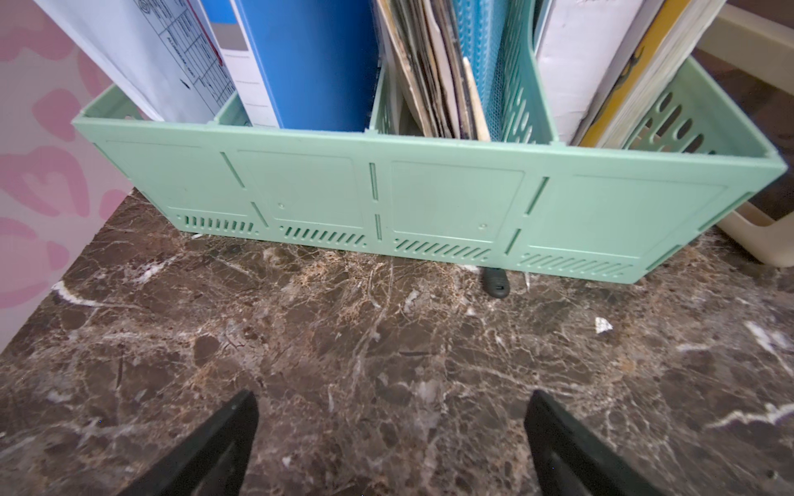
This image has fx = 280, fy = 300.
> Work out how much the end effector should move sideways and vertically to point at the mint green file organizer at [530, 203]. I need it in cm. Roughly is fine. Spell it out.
seven centimetres right and four centimetres up
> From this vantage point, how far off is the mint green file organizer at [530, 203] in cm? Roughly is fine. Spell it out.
fourteen centimetres
